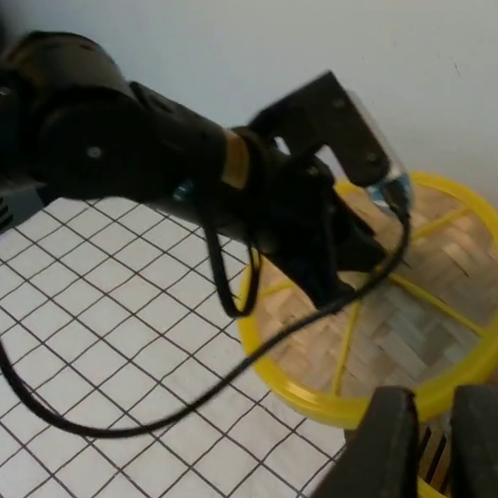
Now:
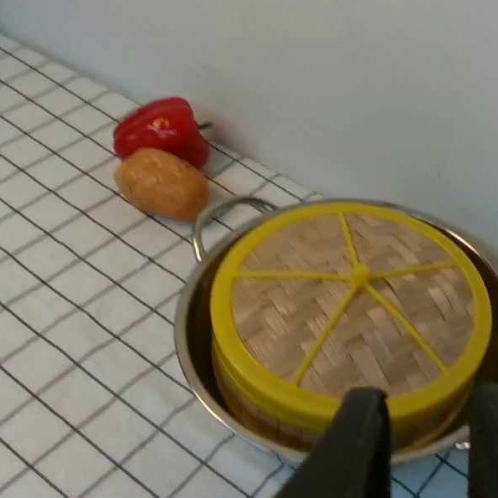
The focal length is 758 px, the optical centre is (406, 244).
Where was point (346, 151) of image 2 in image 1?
hidden
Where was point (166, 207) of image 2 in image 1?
hidden
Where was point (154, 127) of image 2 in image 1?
hidden
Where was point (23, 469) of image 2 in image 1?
out of view
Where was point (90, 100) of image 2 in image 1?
hidden
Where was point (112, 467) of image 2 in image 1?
out of view
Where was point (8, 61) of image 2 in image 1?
hidden
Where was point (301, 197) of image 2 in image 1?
hidden
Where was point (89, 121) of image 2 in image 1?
hidden
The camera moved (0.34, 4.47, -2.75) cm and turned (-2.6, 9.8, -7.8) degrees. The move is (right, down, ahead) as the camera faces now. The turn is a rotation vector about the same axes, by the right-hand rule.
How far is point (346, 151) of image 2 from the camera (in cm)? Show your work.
Same point in image 1: hidden, so can't triangulate
Estimated depth: about 76.0 cm
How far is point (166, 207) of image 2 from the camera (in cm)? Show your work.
Same point in image 1: hidden, so can't triangulate
Estimated depth: about 73.7 cm
